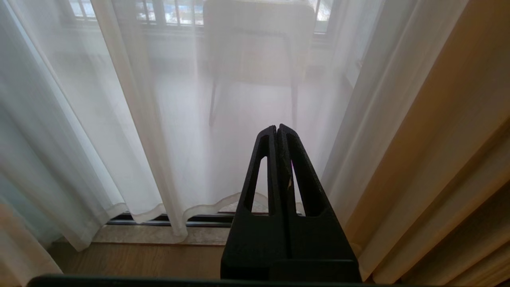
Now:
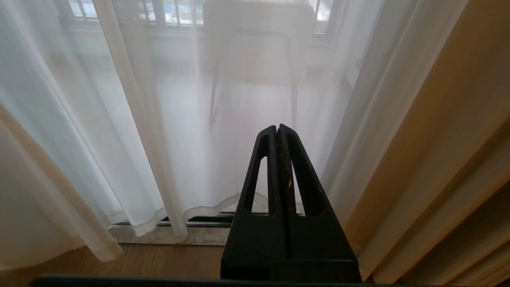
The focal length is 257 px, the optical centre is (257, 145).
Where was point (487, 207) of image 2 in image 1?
[487, 208]
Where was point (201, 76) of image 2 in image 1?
[200, 76]
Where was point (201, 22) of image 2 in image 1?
[200, 22]
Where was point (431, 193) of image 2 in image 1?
[431, 193]
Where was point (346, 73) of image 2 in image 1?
[346, 73]
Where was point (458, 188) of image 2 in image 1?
[457, 188]
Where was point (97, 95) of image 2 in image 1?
[97, 94]
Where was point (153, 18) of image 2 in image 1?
[153, 18]
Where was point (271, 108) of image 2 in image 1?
[271, 108]
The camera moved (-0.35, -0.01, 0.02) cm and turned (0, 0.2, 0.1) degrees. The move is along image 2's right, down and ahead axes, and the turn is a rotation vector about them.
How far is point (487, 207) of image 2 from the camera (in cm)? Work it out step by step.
In image 1: (487, 208)
Lens distortion: small
With the camera's turn undone = (487, 208) rotated by (0, -0.2, -0.1) degrees = (485, 207)
Disparity in x = 485 - 487 = -2 px, too small to triangulate
Depth ~ 62.3 cm
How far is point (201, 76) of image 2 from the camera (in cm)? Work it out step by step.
In image 1: (200, 76)
Lens distortion: small
With the camera's turn undone = (200, 76) rotated by (0, -0.2, -0.1) degrees = (199, 76)
Disparity in x = 199 - 201 = -2 px, too small to triangulate
Depth ~ 62.5 cm
